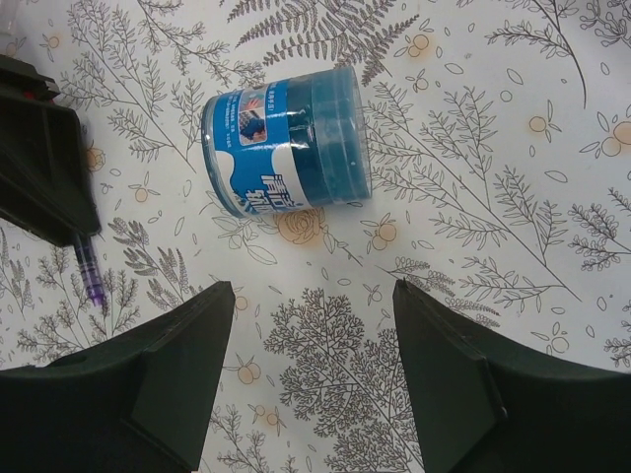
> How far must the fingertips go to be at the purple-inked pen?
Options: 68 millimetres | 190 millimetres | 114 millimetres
190 millimetres
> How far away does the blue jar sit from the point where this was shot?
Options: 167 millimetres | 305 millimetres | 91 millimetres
167 millimetres
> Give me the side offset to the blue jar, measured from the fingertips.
13 millimetres to the left.
